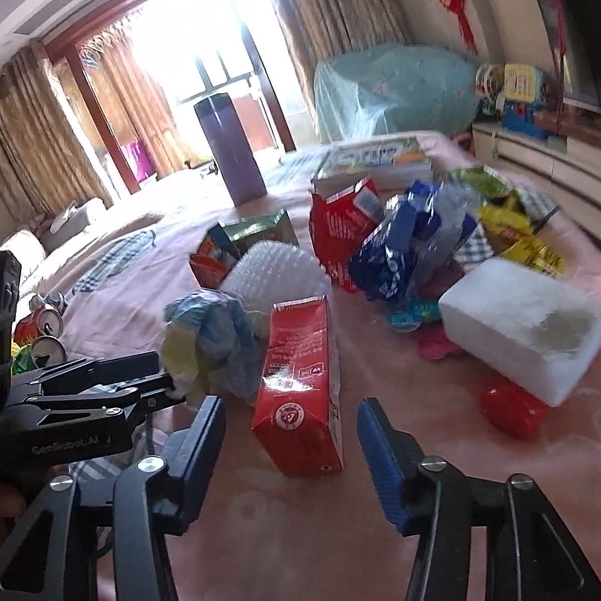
direction to move the white foam block seen at (x=524, y=329) to reach the red carton seen at (x=300, y=380), left or right: left
Moving the blue wrapper over to the white foam block seen at (x=524, y=329) requires a horizontal shift in the frame to the right.
Judged by distance to the camera, the blue wrapper versus the white foam block seen at (x=524, y=329) is farther.
